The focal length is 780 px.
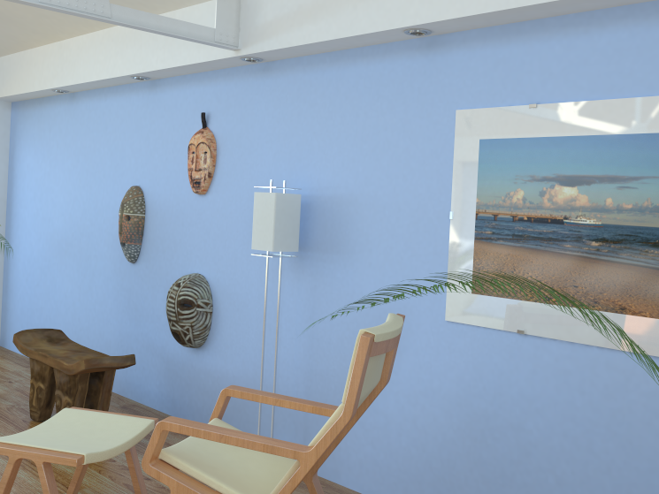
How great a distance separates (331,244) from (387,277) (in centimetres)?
42

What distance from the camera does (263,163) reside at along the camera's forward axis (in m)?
4.44

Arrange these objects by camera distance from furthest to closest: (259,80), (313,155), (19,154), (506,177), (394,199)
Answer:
(19,154)
(259,80)
(313,155)
(394,199)
(506,177)

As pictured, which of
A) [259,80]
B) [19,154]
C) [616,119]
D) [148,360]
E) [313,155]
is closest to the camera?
[616,119]

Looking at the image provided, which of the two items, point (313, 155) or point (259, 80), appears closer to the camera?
point (313, 155)

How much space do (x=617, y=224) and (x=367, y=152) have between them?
4.40 feet

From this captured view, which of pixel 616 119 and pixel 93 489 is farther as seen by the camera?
pixel 93 489

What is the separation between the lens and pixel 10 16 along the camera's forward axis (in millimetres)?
5707

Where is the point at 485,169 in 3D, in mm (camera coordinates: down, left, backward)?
(-334, -667, -3352)

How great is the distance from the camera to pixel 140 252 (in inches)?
212

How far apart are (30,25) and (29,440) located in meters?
3.71

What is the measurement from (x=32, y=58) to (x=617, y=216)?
4979 millimetres

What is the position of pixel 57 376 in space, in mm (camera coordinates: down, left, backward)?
(760, 1591, -4628)

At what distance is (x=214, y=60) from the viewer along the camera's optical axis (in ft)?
14.6

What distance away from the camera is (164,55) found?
4.82 meters

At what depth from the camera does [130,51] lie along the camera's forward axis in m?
5.12

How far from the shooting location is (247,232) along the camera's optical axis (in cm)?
454

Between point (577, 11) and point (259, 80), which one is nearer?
point (577, 11)

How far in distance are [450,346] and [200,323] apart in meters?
1.82

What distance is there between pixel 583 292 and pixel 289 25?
2005mm

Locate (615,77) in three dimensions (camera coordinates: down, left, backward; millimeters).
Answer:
(-642, -1079, -2940)

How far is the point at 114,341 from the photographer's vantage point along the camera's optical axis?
5627 mm

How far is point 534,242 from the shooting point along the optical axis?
3180 millimetres
